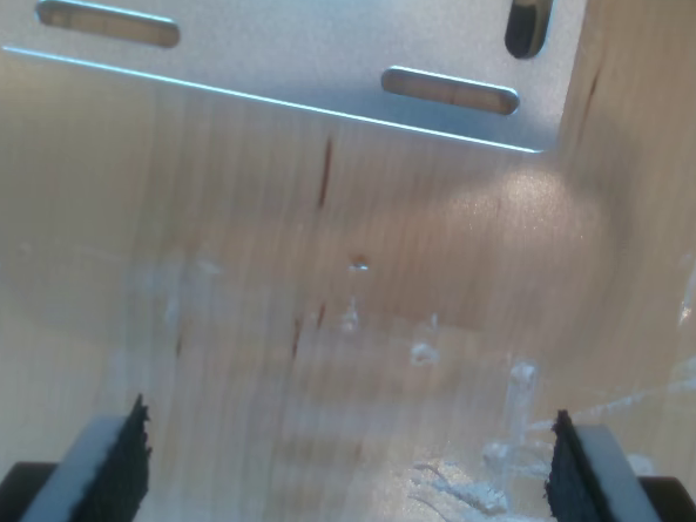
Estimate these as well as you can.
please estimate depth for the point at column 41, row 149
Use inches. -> About 6.4 in.
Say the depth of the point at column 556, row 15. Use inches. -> About 6.1 in.
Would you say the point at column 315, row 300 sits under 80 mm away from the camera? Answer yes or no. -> No.
